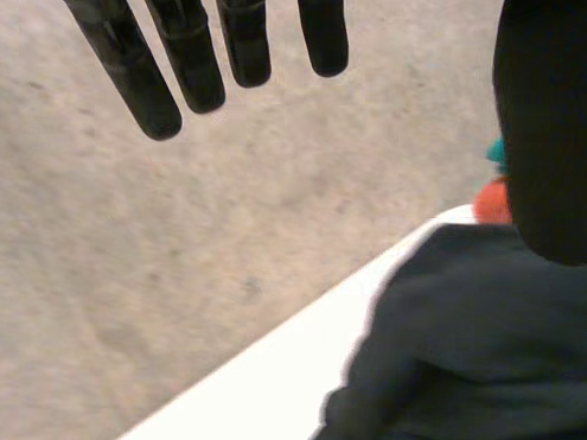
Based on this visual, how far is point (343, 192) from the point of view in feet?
2.573

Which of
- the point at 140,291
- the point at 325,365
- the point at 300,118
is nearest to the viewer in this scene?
the point at 325,365

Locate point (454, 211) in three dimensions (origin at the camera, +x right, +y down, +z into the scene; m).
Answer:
(0.304, -0.016, 0.860)

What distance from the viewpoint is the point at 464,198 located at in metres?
0.935

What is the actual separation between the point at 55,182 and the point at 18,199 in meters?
0.043

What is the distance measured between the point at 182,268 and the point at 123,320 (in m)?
0.096

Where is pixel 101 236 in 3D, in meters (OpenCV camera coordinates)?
(-0.237, 0.020, 0.593)

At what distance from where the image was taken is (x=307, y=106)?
76.5cm

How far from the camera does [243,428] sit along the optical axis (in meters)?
0.456

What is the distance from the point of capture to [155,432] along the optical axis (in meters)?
0.548

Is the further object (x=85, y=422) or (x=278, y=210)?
(x=278, y=210)

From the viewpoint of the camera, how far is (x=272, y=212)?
0.714 m

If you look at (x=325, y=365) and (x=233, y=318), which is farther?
(x=233, y=318)

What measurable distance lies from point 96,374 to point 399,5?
82.0 centimetres

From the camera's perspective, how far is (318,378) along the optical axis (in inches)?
18.90

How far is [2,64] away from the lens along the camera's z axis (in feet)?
1.828

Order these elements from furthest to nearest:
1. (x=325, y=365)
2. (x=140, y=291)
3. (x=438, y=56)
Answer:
(x=438, y=56), (x=140, y=291), (x=325, y=365)

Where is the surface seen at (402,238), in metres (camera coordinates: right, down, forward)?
(0.199, 0.034, 0.838)

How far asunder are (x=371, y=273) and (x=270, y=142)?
25.9 centimetres

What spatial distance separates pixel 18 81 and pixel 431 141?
68.8 cm

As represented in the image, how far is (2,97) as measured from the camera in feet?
1.818

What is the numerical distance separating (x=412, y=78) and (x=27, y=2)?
0.641 metres
